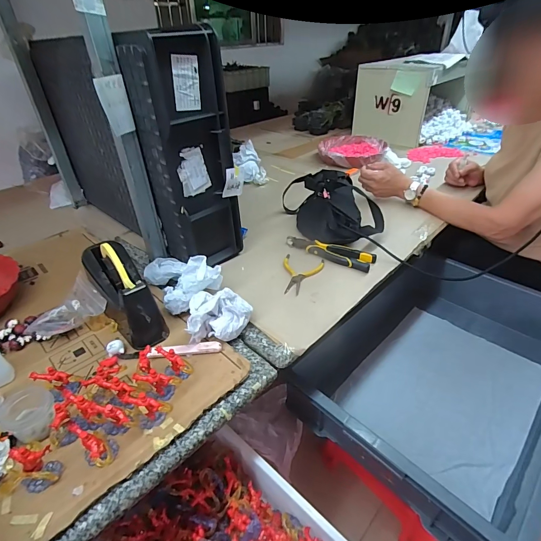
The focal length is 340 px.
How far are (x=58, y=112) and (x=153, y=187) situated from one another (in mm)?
503

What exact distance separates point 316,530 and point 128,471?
0.284 m

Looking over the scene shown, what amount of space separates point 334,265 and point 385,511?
77.5 cm

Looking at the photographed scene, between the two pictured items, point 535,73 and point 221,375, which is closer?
point 221,375

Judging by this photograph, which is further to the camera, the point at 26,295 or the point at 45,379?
the point at 26,295

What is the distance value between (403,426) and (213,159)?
0.632 meters

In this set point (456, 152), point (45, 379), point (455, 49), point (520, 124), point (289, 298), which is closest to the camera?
point (45, 379)

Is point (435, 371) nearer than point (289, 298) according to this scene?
No

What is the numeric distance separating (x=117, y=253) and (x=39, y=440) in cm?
28.0

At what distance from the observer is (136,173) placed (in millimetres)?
615

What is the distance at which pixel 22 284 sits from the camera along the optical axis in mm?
702

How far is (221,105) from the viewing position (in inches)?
22.75

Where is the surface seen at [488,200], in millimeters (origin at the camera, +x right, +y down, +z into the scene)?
(631, -203, 986)

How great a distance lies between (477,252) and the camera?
1007 mm

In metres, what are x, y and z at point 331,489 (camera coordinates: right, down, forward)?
(0.184, 0.658, 1.023)

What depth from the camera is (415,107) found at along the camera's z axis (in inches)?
54.69

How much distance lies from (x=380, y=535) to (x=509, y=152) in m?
1.110

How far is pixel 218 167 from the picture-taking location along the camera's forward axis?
2.089 feet

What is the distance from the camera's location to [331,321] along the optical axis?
1.892 feet

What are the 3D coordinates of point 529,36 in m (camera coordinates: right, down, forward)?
(0.603, -0.544, 0.792)

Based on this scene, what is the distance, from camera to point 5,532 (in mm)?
344

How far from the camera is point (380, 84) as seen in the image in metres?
1.430

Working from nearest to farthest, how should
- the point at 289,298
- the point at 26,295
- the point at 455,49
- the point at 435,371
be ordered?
1. the point at 289,298
2. the point at 26,295
3. the point at 435,371
4. the point at 455,49
